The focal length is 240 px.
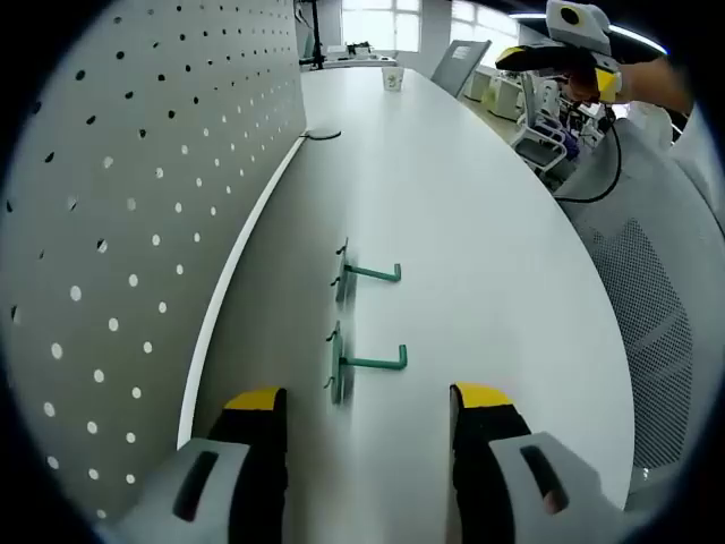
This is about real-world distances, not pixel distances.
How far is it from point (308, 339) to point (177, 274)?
0.091 meters

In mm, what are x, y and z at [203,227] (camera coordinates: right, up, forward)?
(-109, 33, 131)

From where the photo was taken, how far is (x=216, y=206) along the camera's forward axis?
14.4 cm

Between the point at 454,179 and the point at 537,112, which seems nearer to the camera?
the point at 454,179

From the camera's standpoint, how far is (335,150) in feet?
0.938

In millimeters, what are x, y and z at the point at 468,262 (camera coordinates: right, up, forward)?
(79, 11, 173)

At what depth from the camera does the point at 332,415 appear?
0.372ft

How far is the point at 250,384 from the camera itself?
121 mm

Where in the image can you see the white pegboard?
(136, 205)

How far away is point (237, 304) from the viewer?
15.4 cm

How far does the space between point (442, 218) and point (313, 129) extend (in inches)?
11.30

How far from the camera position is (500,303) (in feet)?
0.498

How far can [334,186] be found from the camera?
23.3cm

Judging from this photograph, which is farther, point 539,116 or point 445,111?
point 539,116

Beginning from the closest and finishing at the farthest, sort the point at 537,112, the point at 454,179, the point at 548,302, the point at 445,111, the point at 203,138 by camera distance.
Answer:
the point at 203,138 → the point at 548,302 → the point at 454,179 → the point at 445,111 → the point at 537,112

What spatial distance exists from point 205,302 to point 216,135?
0.390ft

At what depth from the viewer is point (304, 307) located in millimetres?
153

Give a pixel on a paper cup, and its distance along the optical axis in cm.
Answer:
(393, 76), 52.2 cm

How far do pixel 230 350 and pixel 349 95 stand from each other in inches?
26.02
